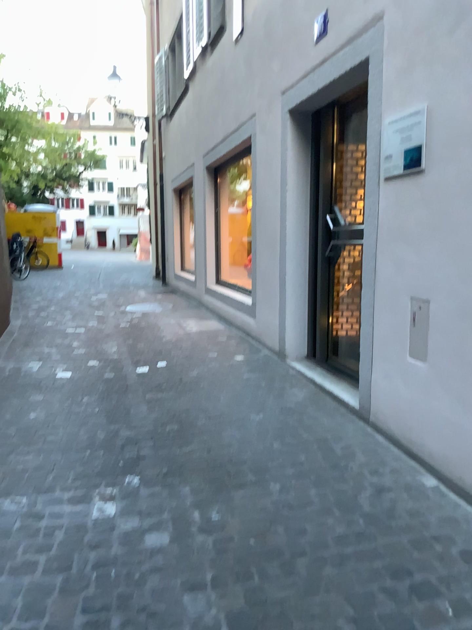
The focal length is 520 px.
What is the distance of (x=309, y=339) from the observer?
4383mm

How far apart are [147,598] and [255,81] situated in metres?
4.24

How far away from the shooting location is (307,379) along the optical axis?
13.4 ft

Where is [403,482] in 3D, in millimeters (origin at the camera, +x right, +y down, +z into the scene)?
(800, 827, 2488)

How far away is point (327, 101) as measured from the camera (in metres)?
3.73

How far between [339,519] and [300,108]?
3094 mm

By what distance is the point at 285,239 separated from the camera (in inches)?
173

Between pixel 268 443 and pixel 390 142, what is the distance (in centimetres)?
175

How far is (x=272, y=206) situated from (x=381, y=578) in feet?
10.5

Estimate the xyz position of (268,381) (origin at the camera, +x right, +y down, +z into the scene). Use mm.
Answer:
(258, 573, 4094)

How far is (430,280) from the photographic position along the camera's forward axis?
8.09 ft

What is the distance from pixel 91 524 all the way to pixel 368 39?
9.43ft

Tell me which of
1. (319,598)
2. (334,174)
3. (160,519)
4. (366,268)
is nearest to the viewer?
(319,598)

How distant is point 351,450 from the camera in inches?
111

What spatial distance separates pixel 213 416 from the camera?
11.2 ft

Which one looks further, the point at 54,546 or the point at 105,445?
the point at 105,445

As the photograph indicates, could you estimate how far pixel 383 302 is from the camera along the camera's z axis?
2865mm

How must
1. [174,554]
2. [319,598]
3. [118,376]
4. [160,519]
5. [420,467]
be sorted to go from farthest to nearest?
[118,376] > [420,467] > [160,519] > [174,554] > [319,598]

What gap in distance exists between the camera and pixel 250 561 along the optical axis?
77.2 inches

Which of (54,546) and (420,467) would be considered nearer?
(54,546)

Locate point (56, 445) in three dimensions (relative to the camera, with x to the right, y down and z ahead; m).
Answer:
(-1.01, 0.78, 2.96)

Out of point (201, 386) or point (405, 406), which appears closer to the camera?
point (405, 406)

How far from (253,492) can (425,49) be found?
220 centimetres
